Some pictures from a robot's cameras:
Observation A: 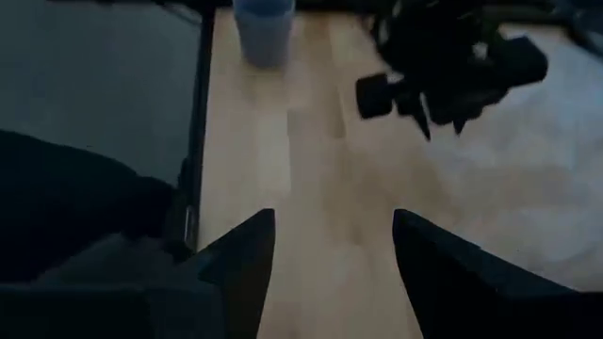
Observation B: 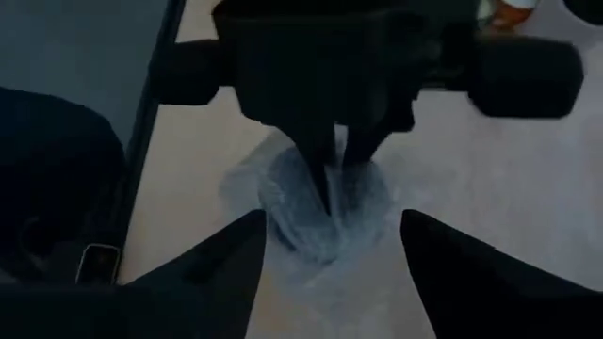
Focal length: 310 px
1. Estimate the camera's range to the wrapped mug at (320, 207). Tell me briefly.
Somewhere near 189 mm.
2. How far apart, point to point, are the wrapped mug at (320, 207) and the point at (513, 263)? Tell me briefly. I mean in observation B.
Straight line: 126 mm.
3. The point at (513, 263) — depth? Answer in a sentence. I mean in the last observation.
That's 68 mm.
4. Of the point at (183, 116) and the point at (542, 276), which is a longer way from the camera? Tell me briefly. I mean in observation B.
the point at (183, 116)
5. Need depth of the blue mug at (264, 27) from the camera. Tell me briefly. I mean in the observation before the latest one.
435 mm or so.
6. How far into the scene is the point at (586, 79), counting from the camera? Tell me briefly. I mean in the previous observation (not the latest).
576 mm or so.
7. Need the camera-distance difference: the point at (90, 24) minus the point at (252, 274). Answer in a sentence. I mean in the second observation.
My estimate is 283 mm.
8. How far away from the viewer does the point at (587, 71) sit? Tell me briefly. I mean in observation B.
375 mm or so.
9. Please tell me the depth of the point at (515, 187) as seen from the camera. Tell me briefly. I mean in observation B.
Around 321 mm.
